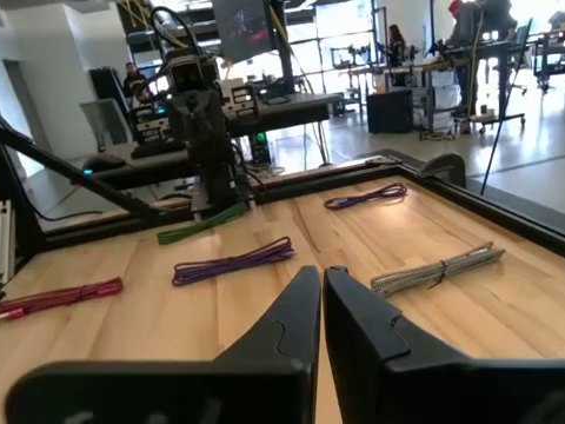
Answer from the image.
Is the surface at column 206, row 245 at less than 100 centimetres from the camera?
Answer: Yes
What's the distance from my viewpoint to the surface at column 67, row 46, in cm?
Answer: 477.6
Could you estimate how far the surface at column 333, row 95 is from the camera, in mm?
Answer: 1119
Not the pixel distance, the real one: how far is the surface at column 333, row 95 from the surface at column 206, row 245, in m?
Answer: 0.698
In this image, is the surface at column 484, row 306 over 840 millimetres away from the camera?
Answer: No
